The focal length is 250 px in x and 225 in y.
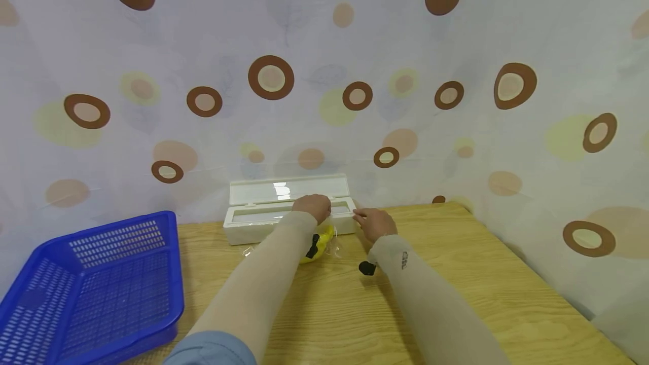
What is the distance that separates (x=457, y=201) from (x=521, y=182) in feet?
0.669

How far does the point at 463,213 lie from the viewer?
749 millimetres

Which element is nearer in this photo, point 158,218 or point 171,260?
point 171,260

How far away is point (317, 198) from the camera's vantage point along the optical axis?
57.8 centimetres

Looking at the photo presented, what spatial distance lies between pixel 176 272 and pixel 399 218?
0.573 metres

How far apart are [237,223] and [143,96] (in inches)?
14.44

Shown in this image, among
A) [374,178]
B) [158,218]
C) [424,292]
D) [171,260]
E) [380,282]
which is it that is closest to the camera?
[424,292]

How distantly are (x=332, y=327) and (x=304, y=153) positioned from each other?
0.450 m

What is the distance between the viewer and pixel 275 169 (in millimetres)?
702

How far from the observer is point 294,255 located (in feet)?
1.371

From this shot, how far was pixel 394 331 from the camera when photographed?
1.487 feet

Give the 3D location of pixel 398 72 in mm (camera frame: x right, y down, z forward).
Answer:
(187, -290, 590)

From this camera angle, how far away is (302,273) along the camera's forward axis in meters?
0.576

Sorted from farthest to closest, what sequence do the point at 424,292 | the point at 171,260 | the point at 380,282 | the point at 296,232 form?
the point at 380,282
the point at 171,260
the point at 296,232
the point at 424,292

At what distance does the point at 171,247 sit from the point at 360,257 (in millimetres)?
419

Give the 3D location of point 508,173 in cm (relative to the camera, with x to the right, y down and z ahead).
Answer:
(45.7, -2.7, 60.5)

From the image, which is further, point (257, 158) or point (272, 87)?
point (257, 158)

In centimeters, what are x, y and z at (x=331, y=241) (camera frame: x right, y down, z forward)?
(3.3, 15.7, 61.3)

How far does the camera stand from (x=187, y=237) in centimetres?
68.0

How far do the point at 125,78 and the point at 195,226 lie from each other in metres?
0.433

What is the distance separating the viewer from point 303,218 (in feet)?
1.570

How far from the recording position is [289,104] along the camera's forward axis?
60.5cm
